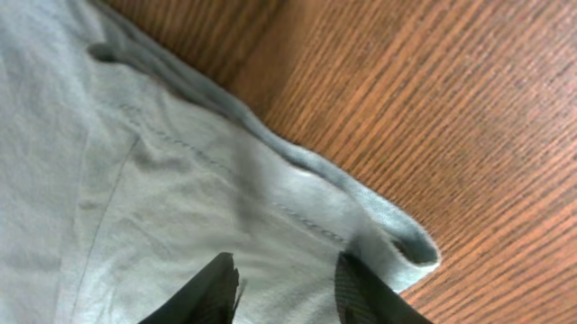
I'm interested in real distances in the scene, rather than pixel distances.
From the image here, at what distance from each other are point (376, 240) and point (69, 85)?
0.126 meters

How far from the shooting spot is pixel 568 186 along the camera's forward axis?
0.068 meters

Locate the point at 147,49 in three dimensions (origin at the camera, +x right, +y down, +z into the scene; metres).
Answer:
(-0.046, -0.037, 0.096)

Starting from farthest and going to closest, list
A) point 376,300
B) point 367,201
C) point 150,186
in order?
point 150,186, point 367,201, point 376,300

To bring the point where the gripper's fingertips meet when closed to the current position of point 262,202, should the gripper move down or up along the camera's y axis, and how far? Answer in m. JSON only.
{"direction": "up", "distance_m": 0.021}

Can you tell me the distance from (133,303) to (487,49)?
0.580 feet

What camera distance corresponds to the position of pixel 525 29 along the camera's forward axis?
2.44 inches

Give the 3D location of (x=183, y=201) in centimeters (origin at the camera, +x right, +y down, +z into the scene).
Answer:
(-3.8, 1.5, 10.9)

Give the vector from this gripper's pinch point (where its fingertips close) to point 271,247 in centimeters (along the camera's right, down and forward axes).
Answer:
(-0.5, -0.5, 0.6)

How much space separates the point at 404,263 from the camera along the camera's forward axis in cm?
8.6

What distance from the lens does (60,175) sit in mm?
135

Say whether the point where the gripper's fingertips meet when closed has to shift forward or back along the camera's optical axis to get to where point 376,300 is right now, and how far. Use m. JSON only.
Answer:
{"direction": "back", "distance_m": 0.032}

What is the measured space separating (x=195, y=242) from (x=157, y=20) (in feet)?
0.263

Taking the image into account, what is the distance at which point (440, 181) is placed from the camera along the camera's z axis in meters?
0.078

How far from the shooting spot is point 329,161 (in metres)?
0.087

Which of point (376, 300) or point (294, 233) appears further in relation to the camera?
point (294, 233)

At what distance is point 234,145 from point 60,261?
0.143 metres

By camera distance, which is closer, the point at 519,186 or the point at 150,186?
the point at 519,186

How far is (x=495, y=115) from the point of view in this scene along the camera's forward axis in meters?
0.069

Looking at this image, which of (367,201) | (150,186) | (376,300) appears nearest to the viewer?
(376,300)

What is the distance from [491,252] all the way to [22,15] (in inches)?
7.06

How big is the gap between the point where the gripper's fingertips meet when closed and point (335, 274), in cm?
1.8

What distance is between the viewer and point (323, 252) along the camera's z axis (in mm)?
95

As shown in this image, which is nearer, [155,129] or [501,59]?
[501,59]

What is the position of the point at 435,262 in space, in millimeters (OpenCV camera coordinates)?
(44, 30, 85)

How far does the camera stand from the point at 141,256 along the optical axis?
131mm

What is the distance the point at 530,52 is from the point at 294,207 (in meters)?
0.071
